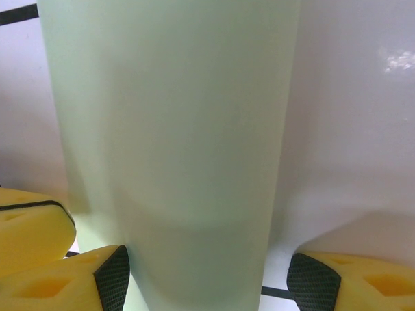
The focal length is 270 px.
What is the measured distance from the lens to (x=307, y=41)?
2.44 inches

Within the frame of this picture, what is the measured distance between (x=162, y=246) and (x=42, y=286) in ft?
0.109

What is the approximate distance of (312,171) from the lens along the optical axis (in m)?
0.072

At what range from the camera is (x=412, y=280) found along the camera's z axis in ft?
0.207

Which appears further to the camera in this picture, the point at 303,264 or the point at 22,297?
the point at 303,264

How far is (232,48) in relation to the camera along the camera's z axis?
61 millimetres

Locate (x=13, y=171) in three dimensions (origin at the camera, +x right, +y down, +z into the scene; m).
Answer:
(-0.083, 0.007, 0.115)

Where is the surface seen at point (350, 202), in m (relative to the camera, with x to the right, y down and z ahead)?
(0.039, 0.013, 0.072)

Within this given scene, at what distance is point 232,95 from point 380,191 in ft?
0.148

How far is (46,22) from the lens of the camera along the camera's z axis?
8.0 cm

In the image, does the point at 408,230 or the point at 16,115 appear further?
the point at 16,115

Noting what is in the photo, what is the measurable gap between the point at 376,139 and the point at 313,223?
0.029 meters

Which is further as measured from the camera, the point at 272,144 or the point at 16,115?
the point at 16,115

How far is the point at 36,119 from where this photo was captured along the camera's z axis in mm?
99

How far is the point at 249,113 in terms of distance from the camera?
0.066 m

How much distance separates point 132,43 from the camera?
6.7cm

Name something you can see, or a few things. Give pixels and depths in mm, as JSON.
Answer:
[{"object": "paper", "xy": [175, 127], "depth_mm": 71}]

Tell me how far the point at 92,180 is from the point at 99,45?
1.81 inches
